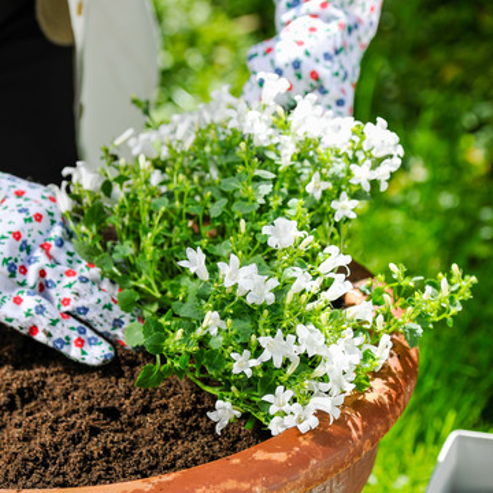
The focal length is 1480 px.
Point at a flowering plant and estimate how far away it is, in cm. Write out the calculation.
Location: (252, 252)
Edge pixels: (121, 137), (380, 363)
Span in pixels = √((380 - 121)² + (363 - 137)²) = 344 px
Physical span ≈ 22.6 cm
Distance = focal length × physical span / span in pixels = 1480 × 22.6 / 344 = 97.2 cm
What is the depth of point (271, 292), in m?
0.909
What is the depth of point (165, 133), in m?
1.058
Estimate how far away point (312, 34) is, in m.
1.079
